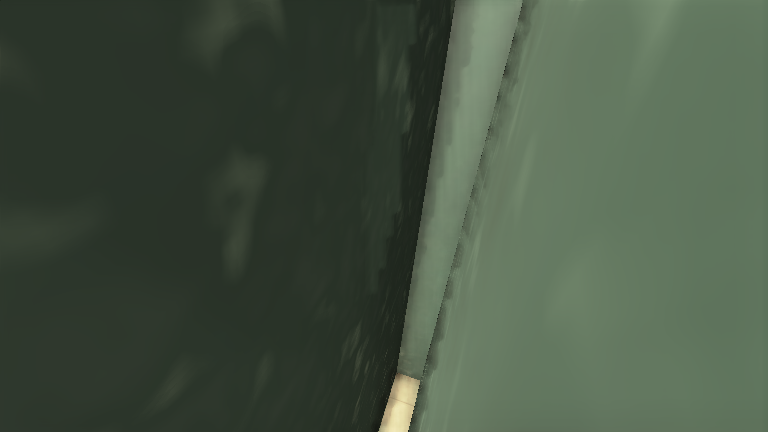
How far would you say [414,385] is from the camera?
4.257 feet

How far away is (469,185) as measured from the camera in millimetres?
711

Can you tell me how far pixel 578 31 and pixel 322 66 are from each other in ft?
0.428

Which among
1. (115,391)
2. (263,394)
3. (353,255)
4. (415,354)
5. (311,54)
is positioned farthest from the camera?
(415,354)

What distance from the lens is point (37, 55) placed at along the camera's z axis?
6.5cm

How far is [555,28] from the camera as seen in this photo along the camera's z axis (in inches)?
4.10

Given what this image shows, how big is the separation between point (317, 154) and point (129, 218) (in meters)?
0.111

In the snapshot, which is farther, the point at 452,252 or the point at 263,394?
the point at 452,252

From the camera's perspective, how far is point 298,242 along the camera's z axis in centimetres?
19.5

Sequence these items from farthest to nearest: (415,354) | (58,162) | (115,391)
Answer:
1. (415,354)
2. (115,391)
3. (58,162)

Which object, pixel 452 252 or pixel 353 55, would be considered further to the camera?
pixel 452 252

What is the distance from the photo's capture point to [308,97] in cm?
16.6

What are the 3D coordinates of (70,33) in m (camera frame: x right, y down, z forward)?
(-0.065, -0.038, 0.069)

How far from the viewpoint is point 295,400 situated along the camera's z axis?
25.6cm

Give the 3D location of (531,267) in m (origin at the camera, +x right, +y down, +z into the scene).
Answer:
(0.027, 0.009, 0.060)

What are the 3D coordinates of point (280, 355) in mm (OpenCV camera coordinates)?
(-65, 88, 209)

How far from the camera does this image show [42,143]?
0.069 m

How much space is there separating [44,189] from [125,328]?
0.048 m

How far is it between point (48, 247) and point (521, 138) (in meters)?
0.137

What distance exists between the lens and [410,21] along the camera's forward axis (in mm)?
307

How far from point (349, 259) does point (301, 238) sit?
0.112 m

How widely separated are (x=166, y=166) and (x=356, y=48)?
149 mm

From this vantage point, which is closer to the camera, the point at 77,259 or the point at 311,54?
the point at 77,259
